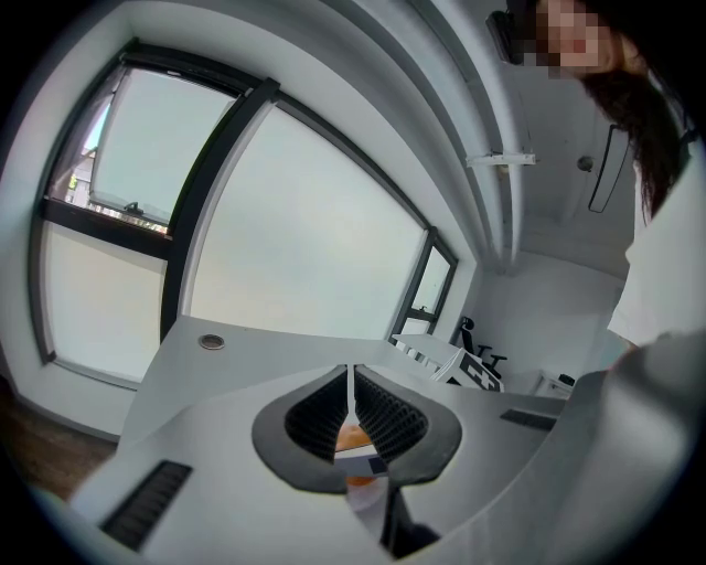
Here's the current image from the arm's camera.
[request] Between the surface at column 266, row 268 and the surface at column 474, row 203, what's closest to the camera?
[reply] surface at column 266, row 268
[request] Between the surface at column 322, row 134 and the surface at column 260, row 153, what's closest to the camera?
[reply] surface at column 260, row 153
[request] Between the surface at column 314, row 190 and the surface at column 200, row 242, what's closest to the camera?
[reply] surface at column 200, row 242
[request] Judge whether the surface at column 479, row 329 lies more than 40 inches away from the camera. (yes/no)
[reply] yes
[request] How far apart, point to point, are the surface at column 479, row 329 and the surface at column 314, row 190? I need it in inches. No need to be exact. Number only.
[reply] 119
[request] What's the spatial distance between the surface at column 200, row 242 and the surface at column 266, row 268? I need it in inches. No need to be exact. Number only.
[reply] 13
